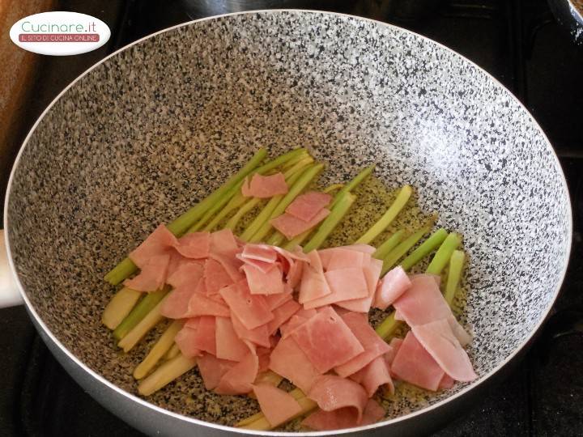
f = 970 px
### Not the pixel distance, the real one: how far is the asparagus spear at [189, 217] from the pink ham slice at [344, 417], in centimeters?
13.0 centimeters

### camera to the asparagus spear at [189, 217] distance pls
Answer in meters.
0.479 meters

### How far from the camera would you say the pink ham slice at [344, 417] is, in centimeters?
41.4 centimeters

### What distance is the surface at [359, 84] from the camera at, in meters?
0.501 meters

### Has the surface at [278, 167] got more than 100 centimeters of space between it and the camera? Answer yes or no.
no

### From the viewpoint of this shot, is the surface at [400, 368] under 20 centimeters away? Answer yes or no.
no

